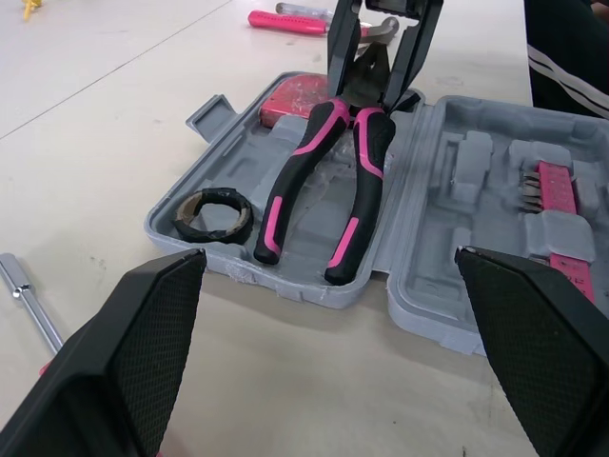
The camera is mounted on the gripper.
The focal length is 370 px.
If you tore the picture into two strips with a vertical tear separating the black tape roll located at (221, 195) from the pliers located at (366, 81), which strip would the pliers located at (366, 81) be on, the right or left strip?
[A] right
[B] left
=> A
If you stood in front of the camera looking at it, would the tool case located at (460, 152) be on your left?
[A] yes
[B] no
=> A
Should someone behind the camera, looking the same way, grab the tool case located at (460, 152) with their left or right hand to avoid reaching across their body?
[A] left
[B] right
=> B
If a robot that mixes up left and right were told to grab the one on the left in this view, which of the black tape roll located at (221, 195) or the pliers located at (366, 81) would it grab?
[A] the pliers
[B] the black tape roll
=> A
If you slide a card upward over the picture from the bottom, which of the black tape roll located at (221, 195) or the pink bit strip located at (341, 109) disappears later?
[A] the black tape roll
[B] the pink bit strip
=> B
